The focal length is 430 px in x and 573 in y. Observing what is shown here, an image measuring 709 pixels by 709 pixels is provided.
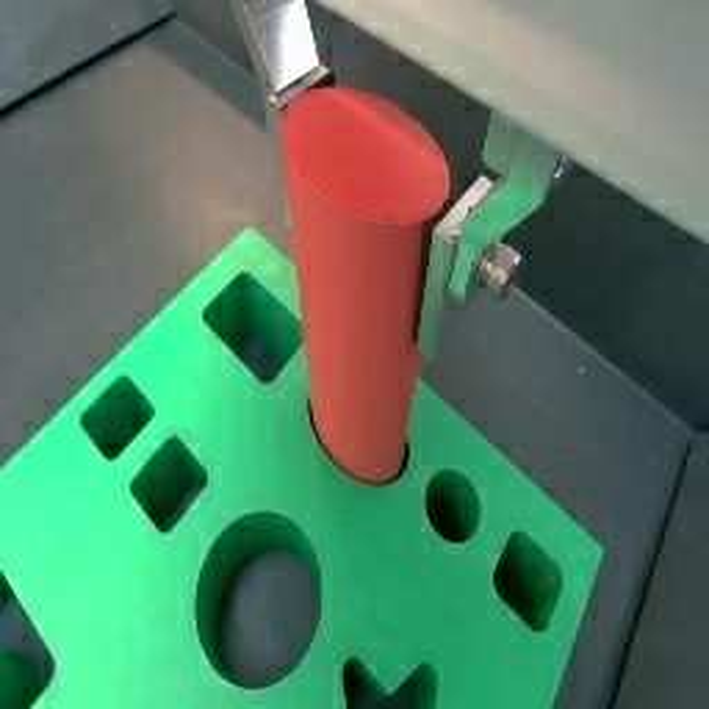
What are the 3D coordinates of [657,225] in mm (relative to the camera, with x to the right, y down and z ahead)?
(180, -56, 248)

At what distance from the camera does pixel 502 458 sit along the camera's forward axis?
0.697ft

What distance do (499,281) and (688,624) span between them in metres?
0.186

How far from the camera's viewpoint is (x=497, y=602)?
0.605 ft

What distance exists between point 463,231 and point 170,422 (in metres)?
0.160

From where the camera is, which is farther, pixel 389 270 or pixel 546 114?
pixel 389 270

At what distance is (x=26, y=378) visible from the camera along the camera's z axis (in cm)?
27.0

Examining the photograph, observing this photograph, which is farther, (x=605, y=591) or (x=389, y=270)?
(x=605, y=591)

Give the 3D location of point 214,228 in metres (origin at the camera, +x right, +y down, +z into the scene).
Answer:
(-0.101, -0.072, 0.331)

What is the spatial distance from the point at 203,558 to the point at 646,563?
0.243 m

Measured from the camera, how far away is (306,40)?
13.3cm

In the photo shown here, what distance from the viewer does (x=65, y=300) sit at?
296 millimetres

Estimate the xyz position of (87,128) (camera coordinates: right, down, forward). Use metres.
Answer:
(-0.225, -0.147, 0.371)

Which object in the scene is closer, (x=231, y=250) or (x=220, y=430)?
(x=220, y=430)

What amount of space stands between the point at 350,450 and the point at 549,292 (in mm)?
206

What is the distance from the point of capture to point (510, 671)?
174 mm

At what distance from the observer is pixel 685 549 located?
0.229 meters

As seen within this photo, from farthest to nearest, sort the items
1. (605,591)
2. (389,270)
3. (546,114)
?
(605,591), (389,270), (546,114)

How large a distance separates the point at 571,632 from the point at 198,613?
159mm

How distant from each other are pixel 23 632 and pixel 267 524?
12.8cm

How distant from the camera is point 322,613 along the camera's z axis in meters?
0.179

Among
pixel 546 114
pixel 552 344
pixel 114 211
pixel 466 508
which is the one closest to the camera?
pixel 546 114

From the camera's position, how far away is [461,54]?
7.8cm
